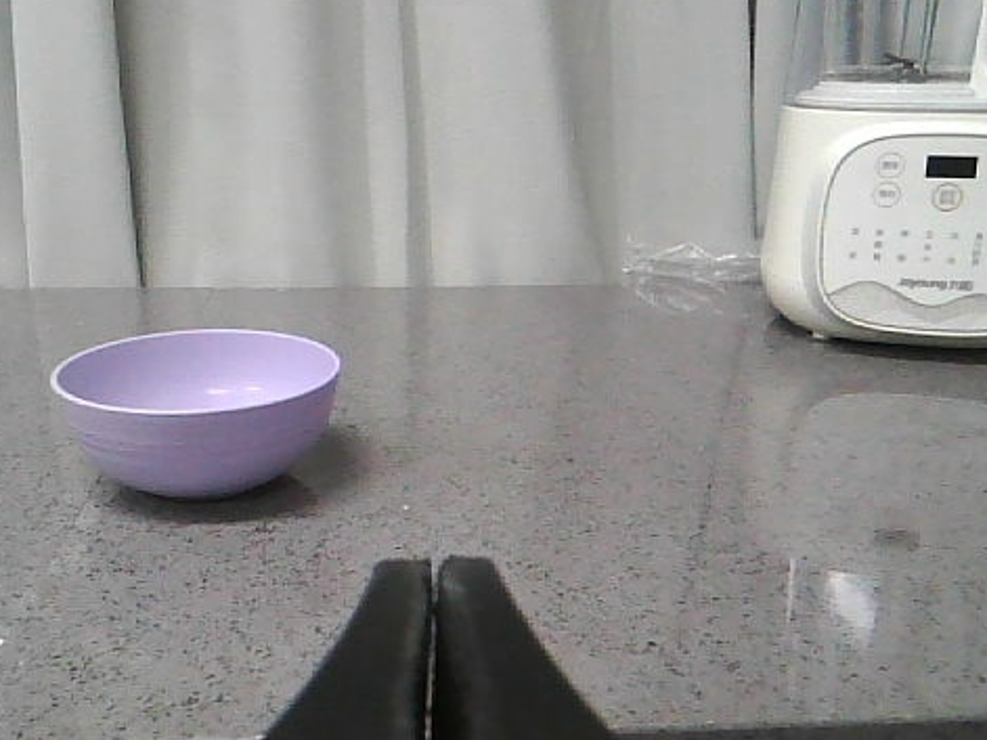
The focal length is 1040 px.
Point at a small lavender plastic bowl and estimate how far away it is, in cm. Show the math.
Location: (208, 441)
Edge pixels: (66, 412), (330, 412)
Apparent size = 330 - 66 = 264 px
True size ~ 11.6 cm
Distance = focal length * true size / apparent size = 1040 * 11.6 / 264 = 45.7 cm
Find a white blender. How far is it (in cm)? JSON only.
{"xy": [933, 158], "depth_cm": 67.8}
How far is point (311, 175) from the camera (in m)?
0.915
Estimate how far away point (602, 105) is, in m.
0.933
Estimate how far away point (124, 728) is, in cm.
33.1
